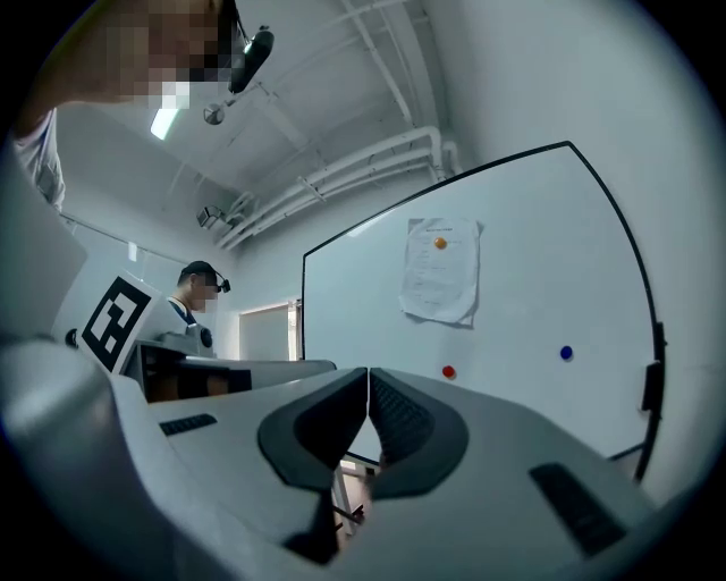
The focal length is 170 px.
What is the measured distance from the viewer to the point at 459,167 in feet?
4.261

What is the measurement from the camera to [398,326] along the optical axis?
0.485 metres

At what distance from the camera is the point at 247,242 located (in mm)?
2724

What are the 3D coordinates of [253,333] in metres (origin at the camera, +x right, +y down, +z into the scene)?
(-1.674, 0.677, 2.210)

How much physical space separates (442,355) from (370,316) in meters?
0.250

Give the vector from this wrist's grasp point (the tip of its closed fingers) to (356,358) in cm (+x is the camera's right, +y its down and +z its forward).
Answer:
(-2.9, 18.4, 44.0)

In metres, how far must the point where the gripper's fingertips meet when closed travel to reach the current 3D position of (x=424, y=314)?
0.373

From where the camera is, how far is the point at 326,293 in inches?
27.44

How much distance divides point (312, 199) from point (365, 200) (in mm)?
602

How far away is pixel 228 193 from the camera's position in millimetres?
2314

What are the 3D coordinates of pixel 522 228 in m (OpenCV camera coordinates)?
(0.386, -0.146, 0.330)

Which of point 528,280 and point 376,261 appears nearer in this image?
point 528,280

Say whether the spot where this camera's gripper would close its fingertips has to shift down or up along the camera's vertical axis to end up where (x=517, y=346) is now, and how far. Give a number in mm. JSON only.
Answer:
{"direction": "down", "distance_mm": 80}

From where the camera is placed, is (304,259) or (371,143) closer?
(304,259)

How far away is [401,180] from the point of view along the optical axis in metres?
1.604

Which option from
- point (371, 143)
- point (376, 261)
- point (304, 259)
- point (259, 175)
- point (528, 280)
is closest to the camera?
point (528, 280)

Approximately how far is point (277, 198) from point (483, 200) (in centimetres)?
203.2

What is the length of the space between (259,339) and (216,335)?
795 mm

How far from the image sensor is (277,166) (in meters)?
2.013

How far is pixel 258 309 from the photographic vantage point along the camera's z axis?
2.175m

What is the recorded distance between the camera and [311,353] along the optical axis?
2.237ft

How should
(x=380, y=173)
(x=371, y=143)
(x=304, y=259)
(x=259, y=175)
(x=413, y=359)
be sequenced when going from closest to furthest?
(x=413, y=359) < (x=304, y=259) < (x=380, y=173) < (x=371, y=143) < (x=259, y=175)

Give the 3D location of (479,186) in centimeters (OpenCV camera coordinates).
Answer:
(32.8, -29.5, 41.0)

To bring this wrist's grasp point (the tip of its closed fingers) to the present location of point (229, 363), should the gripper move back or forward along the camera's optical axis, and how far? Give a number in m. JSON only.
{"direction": "back", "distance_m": 0.025}

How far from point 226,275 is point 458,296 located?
3.262 m

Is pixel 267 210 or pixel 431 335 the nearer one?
pixel 431 335

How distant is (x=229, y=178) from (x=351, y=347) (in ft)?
10.617
